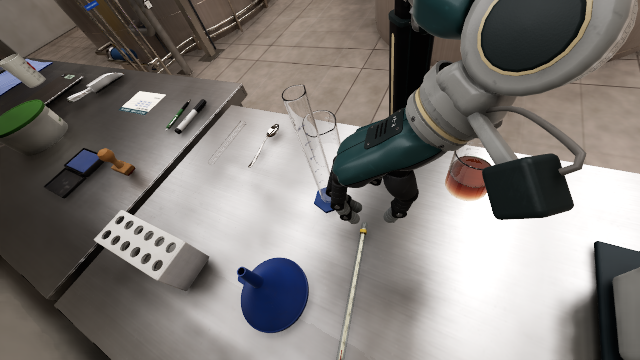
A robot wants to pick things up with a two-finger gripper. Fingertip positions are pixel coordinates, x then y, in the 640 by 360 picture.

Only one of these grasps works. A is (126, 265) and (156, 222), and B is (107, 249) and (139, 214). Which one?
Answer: A

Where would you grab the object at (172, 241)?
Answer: [[131, 269], [165, 226]]

